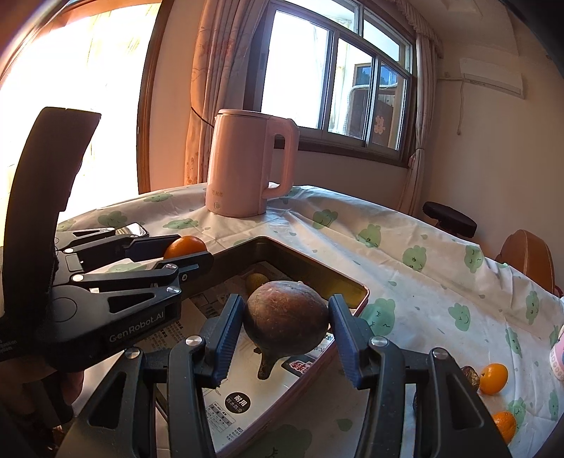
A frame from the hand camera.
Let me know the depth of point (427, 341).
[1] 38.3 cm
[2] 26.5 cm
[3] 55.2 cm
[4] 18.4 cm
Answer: 4
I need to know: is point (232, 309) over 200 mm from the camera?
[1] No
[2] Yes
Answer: 1
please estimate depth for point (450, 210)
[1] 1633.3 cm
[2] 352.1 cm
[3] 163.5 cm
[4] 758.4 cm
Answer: 3
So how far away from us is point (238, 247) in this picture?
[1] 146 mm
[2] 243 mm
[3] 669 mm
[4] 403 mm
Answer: 2
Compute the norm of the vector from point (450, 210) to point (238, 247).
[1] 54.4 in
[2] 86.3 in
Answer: 2
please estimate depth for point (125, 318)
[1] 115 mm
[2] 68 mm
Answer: 2
